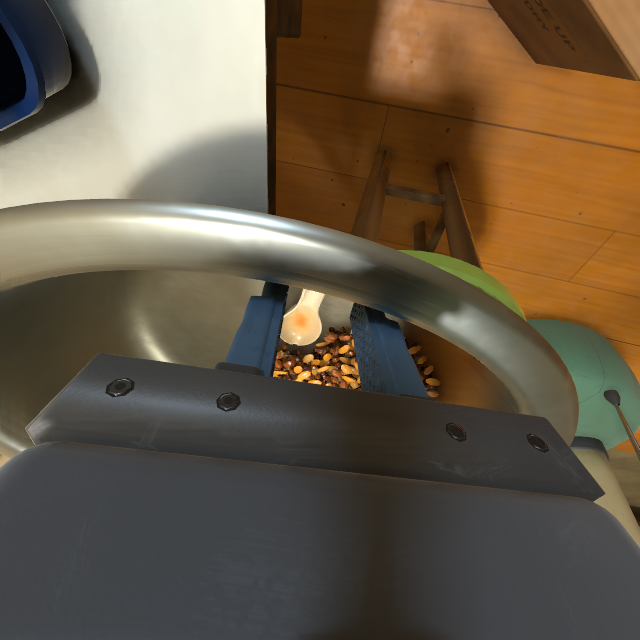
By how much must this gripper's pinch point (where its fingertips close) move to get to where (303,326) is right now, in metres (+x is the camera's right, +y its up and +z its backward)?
(-0.017, -0.020, -0.132)

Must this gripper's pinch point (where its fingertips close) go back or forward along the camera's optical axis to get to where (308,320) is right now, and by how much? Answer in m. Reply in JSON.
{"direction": "forward", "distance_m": 0.119}

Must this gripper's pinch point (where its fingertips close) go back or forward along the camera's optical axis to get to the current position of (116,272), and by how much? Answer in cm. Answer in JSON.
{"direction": "forward", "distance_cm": 7.1}

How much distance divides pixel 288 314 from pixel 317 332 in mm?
35

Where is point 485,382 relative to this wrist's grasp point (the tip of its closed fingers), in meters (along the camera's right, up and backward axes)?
(0.112, -0.056, -0.043)

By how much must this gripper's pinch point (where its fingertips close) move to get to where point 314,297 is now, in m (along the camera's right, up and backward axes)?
(-0.004, 0.002, -0.043)

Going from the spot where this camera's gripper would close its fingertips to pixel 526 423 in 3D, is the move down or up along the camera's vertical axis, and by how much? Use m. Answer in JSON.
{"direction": "down", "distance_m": 0.039}

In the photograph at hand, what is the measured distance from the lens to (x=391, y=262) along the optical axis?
0.277 feet

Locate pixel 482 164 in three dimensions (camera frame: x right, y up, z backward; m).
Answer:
(0.353, 0.338, -0.620)

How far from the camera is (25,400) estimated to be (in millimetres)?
222

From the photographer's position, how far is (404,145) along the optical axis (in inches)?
24.74

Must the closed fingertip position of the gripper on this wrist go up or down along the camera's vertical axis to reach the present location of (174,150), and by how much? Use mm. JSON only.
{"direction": "up", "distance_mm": 103}

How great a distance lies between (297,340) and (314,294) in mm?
117

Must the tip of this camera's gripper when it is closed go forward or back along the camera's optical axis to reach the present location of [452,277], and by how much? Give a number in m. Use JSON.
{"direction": "back", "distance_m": 0.063}

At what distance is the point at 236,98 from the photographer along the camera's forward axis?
0.544 ft

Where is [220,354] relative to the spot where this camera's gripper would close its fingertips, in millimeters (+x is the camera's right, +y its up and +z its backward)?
(-117, -54, -182)

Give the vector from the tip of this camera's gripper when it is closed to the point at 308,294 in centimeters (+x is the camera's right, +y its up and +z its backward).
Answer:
(-0.8, 0.4, -3.8)

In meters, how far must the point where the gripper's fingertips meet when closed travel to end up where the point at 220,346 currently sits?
0.21

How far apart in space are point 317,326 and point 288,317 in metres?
0.03

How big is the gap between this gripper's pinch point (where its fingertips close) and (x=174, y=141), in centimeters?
14.9
